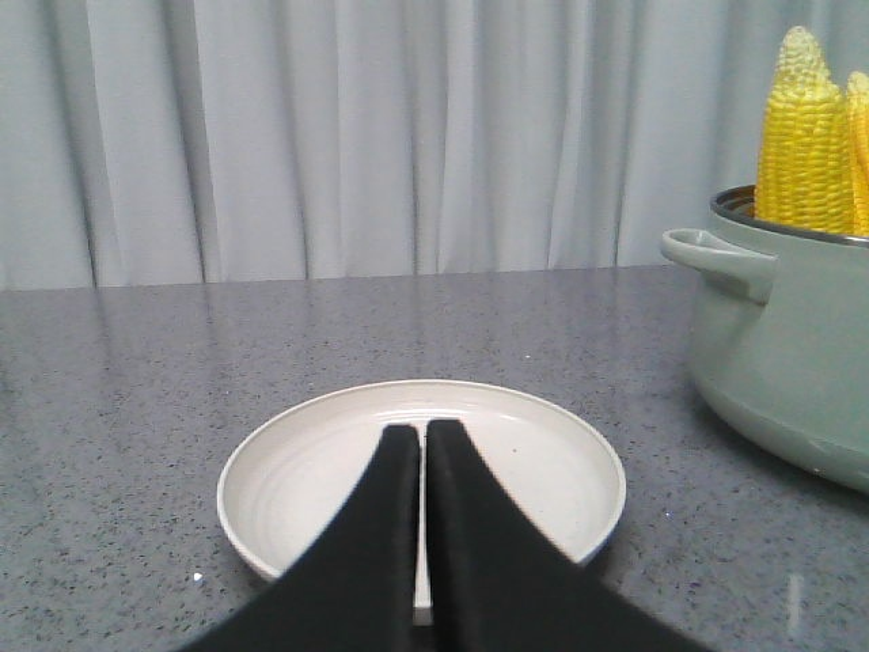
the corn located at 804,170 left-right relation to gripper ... right
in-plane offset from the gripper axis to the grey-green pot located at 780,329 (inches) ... 7.2 to the right; 2.6 down
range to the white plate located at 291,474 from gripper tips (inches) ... 10.1
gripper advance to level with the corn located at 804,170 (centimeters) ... 24.4
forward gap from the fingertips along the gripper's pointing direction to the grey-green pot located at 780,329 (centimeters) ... 20.6
